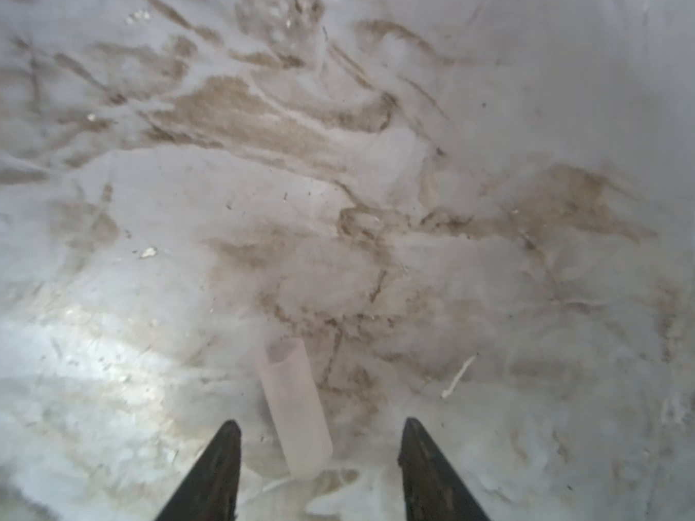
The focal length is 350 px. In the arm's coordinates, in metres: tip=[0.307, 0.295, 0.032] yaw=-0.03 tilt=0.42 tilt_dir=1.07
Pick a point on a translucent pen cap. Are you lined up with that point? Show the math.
Translucent pen cap: at (294, 408)
Where the gripper would land: (313, 402)
Gap right in the picture ≈ -0.006 m
Gap up in the picture ≈ -0.001 m
Picture right, in the arm's axes = (cos(yaw), sin(yaw)) = (cos(-0.03), sin(-0.03)) = (1.000, -0.030)
Picture up, in the arm's axes = (-sin(yaw), cos(yaw)) = (0.030, 1.000)
Move = gap right × picture right + gap up × picture up = -0.006 × (1.000, -0.030) + (-0.001) × (0.030, 1.000) = (-0.006, -0.001) m
Goal = tip + move = (0.307, 0.295) + (-0.006, -0.001) = (0.301, 0.294) m
Length of the move = √((-0.006)² + (-0.001)²) = 0.006 m
Lined up (within 0.02 m)? 0.006 < 0.02, so yes
